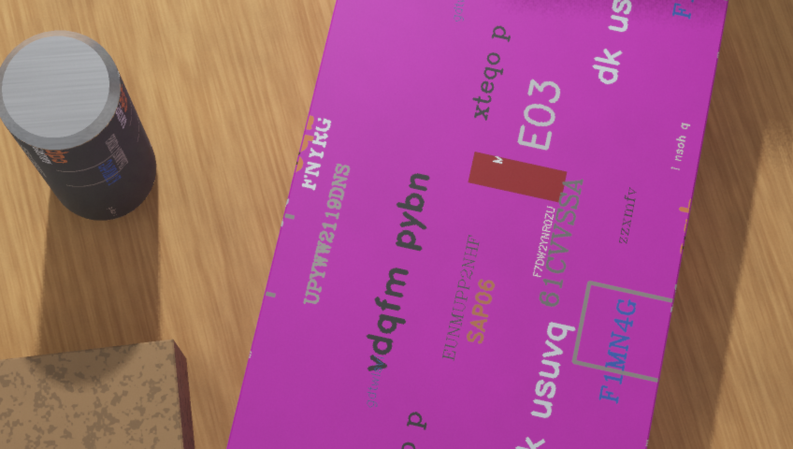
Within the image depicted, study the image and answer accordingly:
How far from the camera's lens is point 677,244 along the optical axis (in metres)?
0.746

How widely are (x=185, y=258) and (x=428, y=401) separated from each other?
0.152m

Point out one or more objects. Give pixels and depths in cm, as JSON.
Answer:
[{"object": "can", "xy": [77, 123], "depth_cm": 67.2}]

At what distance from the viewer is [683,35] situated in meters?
0.771

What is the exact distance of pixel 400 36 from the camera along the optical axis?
76.7cm

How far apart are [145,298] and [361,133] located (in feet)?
0.453

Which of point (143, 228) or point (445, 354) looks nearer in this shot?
point (445, 354)

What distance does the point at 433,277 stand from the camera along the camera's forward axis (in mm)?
740

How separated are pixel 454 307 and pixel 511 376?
4.1 centimetres

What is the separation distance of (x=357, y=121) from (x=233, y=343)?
0.417ft

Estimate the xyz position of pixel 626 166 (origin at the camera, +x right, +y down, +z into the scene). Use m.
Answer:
(0.108, -0.027, 0.755)

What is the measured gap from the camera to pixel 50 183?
0.745m

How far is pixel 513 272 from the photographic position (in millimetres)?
741

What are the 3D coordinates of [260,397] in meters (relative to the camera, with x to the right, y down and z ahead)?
(-0.061, 0.078, 0.725)

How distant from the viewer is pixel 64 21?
0.824 meters

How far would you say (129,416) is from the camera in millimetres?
719

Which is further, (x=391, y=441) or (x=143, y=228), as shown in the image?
(x=143, y=228)
